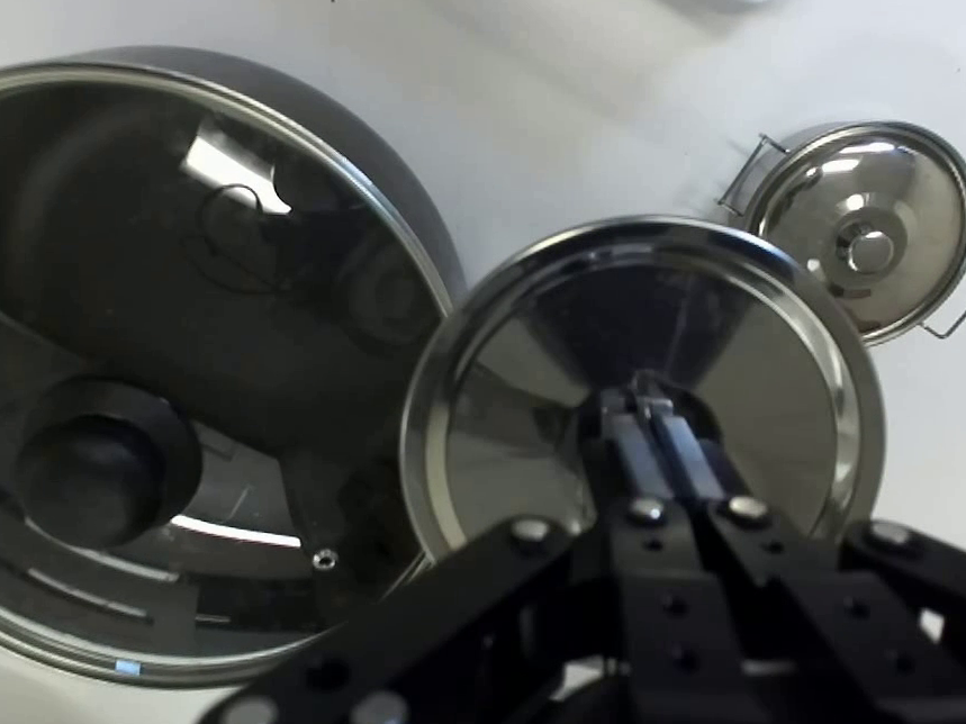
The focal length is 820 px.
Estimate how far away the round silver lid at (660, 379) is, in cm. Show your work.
Actual size ≈ 10.6 cm
Opposite edges: (410, 395), (872, 367)
Size in pixels = √((872 - 410)² + (395 - 367)²) = 463 px
Depth = focal length × actual size / size in pixels = 820 × 10.6 / 463 = 18.8 cm
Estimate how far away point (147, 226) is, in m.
0.387
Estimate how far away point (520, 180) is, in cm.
37.7
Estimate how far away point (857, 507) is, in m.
0.195
